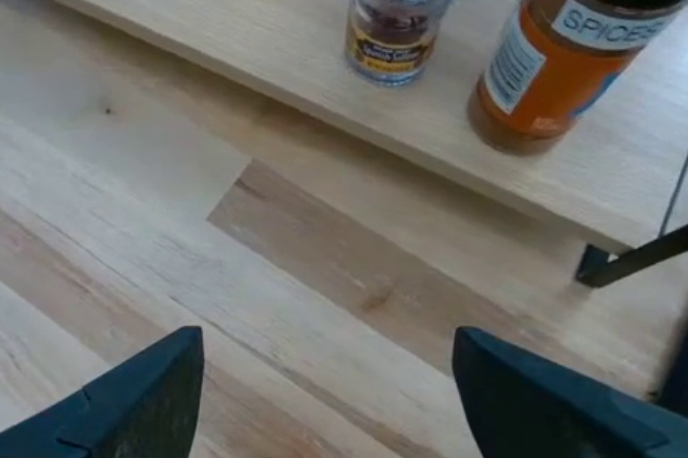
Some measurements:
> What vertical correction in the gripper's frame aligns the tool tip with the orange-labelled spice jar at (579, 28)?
up 2.7 in
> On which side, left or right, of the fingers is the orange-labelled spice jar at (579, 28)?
right
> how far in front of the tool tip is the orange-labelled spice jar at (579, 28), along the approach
~2.8 in
